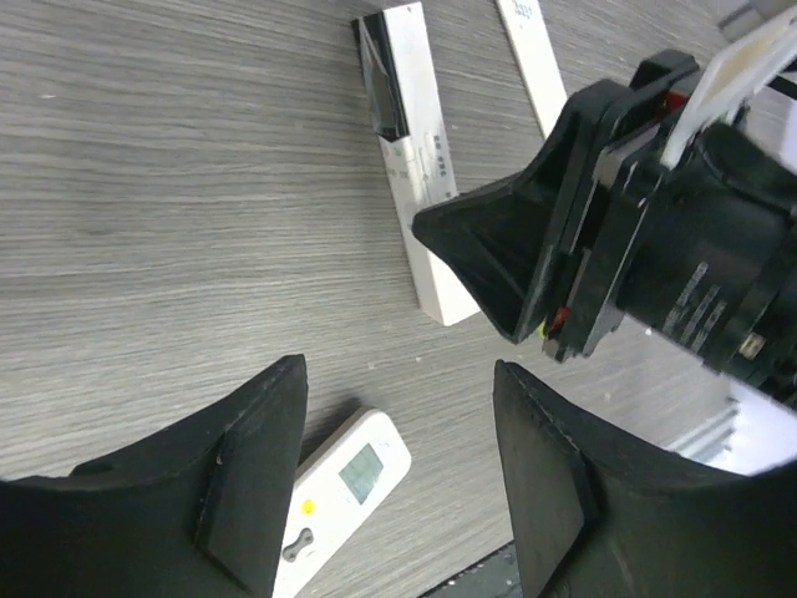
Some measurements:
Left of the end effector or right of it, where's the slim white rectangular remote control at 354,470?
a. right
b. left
b.
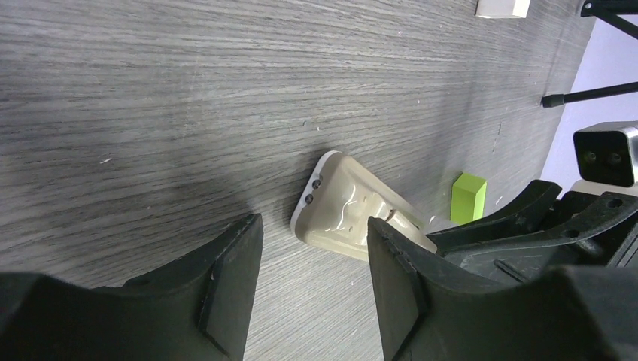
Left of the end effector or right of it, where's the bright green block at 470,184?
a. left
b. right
b.
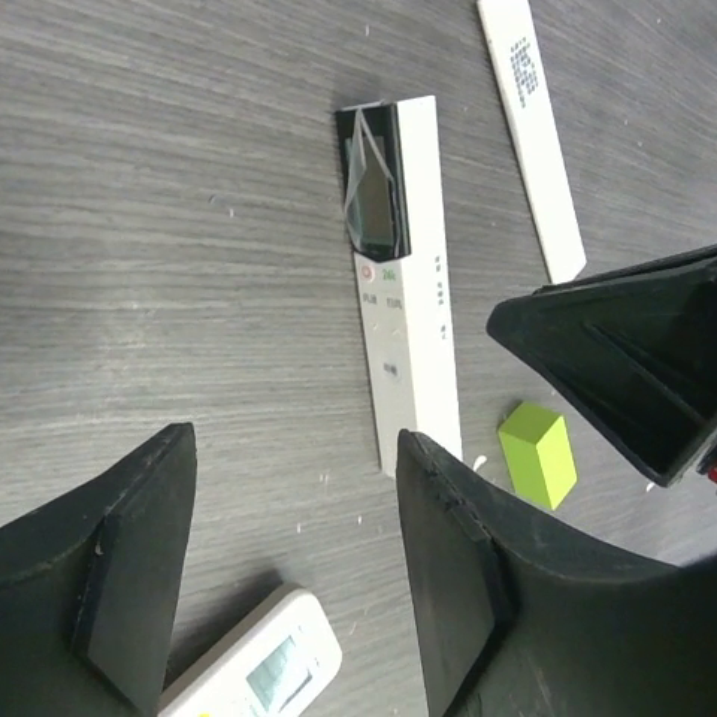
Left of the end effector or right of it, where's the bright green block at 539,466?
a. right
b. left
a.
